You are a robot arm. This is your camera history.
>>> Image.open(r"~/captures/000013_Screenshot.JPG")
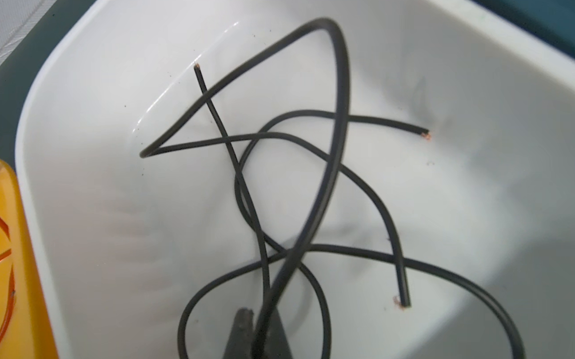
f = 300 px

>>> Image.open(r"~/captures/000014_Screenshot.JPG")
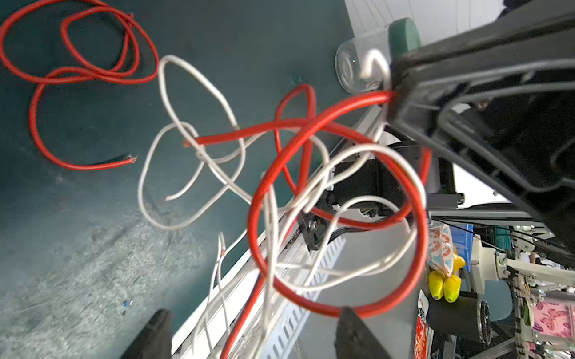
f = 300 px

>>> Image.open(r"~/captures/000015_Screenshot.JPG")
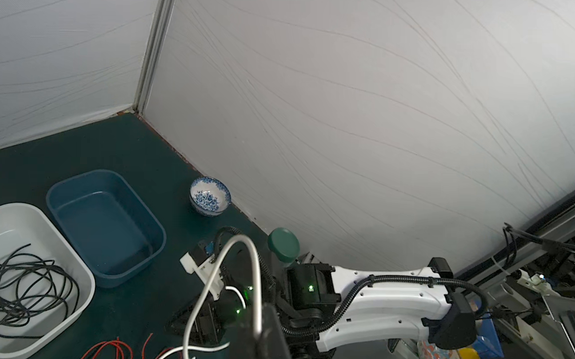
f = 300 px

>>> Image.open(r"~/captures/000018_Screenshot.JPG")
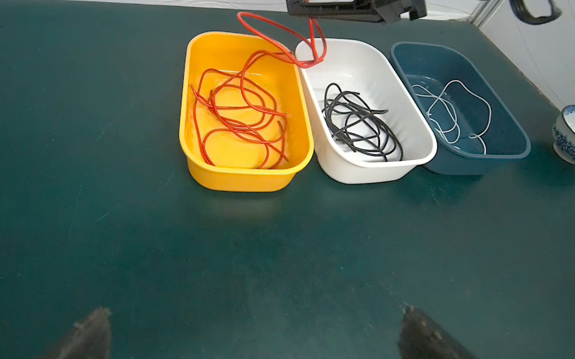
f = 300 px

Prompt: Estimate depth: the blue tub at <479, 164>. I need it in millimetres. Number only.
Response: 460

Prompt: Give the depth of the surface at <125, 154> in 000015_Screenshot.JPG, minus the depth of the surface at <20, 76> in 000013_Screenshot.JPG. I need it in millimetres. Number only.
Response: 537

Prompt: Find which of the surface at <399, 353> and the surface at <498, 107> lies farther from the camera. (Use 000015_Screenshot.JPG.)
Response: surface at <399, 353>

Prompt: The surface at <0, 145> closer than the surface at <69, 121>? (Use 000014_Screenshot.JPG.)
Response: yes

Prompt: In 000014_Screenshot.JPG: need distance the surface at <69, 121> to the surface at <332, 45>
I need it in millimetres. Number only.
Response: 418

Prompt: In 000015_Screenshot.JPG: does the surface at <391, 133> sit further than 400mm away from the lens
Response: yes

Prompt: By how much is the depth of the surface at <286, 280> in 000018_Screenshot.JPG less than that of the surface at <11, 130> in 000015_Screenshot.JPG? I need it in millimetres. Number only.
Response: 287

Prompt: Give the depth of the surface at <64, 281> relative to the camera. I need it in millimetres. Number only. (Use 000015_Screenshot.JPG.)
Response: 528

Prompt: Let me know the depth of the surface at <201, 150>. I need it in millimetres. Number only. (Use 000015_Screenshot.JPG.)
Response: 948

